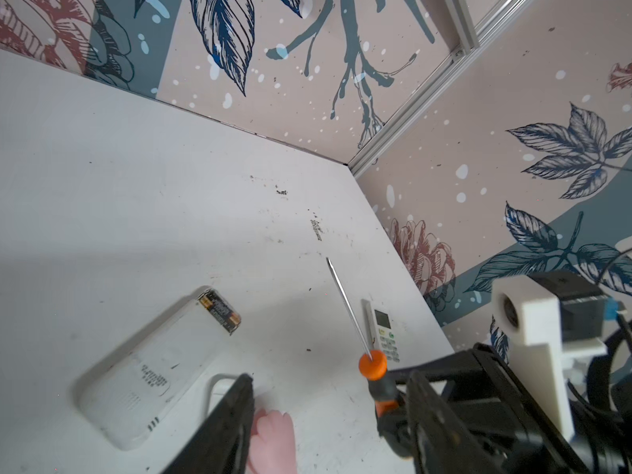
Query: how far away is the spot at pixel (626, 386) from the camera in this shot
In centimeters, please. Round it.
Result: Approximately 17 cm.
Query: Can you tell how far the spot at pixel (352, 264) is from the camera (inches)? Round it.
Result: About 21 in from the camera.
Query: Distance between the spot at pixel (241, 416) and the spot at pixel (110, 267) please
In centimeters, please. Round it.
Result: Around 24 cm.
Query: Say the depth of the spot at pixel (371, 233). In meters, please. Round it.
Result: I'd say 0.66 m.
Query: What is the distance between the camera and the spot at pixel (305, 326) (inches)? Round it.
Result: It's roughly 15 in from the lens.
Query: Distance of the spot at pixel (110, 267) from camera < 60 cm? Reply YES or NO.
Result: YES
